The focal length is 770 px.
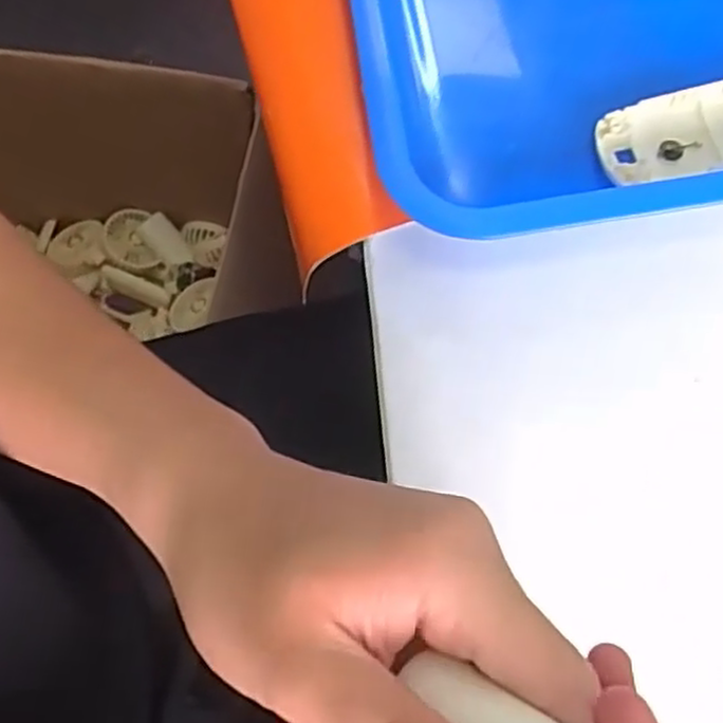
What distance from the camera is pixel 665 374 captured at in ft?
1.111

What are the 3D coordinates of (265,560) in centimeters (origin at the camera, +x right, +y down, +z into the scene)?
(-2.5, 5.3, 20.6)

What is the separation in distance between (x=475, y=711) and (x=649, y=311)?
0.680ft

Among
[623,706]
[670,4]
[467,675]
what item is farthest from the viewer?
[670,4]

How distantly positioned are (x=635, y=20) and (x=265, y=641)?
0.459 meters

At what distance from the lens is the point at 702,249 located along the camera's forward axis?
34.3 centimetres

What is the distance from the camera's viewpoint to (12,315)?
0.301 m

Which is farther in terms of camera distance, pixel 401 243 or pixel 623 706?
pixel 401 243

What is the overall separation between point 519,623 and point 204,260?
0.868m

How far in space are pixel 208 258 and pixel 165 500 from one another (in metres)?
0.797

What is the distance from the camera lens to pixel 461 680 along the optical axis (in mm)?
199

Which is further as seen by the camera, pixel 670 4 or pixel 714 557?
pixel 670 4

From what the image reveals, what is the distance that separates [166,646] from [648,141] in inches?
13.51

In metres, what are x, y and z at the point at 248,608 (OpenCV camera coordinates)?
(-0.029, 0.064, 0.204)

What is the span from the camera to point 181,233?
42.33 inches

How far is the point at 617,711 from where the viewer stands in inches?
7.09

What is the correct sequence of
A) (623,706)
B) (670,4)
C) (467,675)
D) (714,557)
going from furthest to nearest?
(670,4)
(714,557)
(467,675)
(623,706)

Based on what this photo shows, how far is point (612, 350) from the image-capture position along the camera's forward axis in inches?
13.13

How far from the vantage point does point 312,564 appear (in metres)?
0.199

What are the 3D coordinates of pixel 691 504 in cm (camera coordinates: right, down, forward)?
(14.7, 6.4, 33.9)

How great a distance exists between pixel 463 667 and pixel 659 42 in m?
0.437

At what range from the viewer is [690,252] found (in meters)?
0.342

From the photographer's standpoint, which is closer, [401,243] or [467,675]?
[467,675]
